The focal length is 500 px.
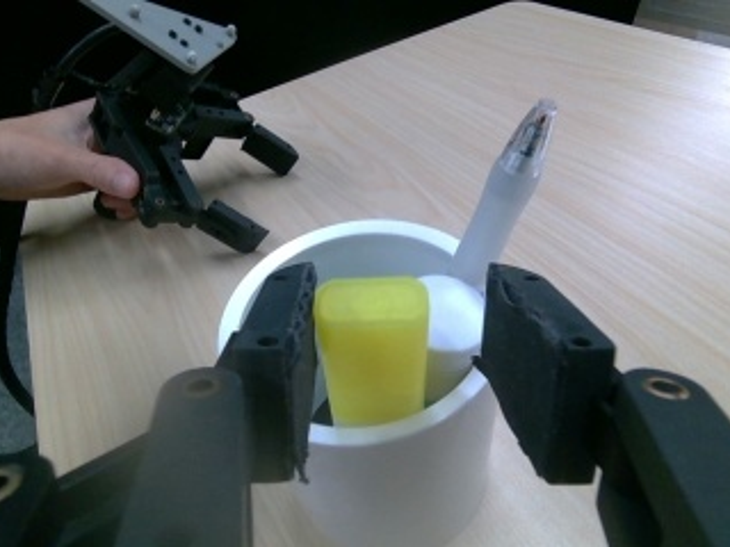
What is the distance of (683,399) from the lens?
66 mm

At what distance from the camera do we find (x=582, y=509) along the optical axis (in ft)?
0.621

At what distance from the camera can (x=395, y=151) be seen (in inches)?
15.68

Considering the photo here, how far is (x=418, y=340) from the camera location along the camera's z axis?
0.095 m

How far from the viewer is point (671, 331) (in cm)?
24.1

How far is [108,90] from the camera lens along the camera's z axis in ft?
0.948

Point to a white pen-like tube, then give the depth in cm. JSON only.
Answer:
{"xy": [500, 206], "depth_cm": 12.4}

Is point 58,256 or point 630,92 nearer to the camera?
point 58,256

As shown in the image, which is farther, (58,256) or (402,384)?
(58,256)

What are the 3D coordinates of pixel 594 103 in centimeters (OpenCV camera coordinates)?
(18.8, -13.9, 40.7)

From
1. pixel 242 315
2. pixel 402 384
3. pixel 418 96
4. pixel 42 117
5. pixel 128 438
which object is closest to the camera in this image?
pixel 402 384

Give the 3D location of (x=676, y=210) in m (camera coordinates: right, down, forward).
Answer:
(0.188, -0.038, 0.301)

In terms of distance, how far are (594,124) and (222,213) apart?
0.290 meters

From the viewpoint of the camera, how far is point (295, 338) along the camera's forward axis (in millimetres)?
79

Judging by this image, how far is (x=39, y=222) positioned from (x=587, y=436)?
441mm

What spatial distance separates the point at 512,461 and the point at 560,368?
152mm

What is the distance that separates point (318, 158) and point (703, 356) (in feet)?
0.969

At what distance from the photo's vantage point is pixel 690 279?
26.2 centimetres
